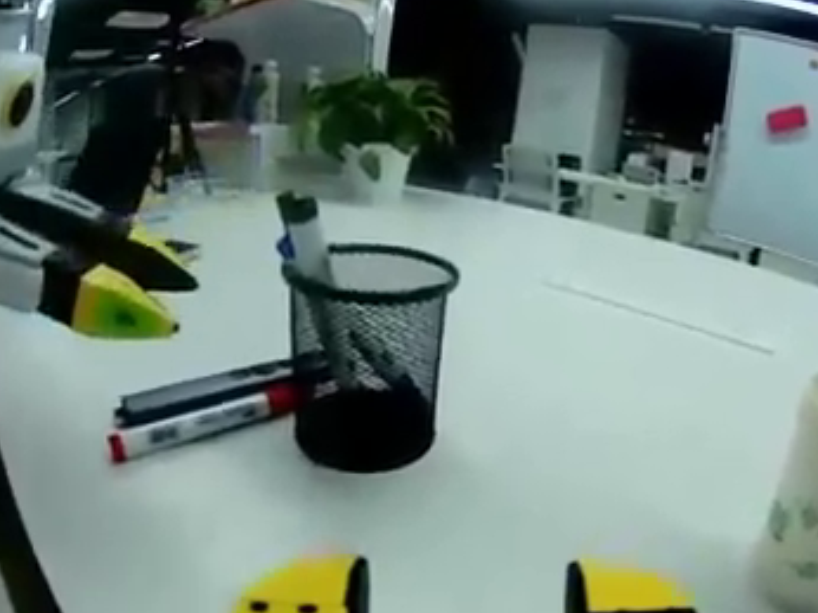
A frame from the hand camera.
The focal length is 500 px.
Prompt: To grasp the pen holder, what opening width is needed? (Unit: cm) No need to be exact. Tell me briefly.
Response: Something like 7 cm.

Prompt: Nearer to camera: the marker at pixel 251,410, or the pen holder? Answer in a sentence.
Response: It looks like the pen holder is nearer.

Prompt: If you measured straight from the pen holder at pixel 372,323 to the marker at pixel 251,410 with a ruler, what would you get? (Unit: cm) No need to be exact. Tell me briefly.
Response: 11 cm

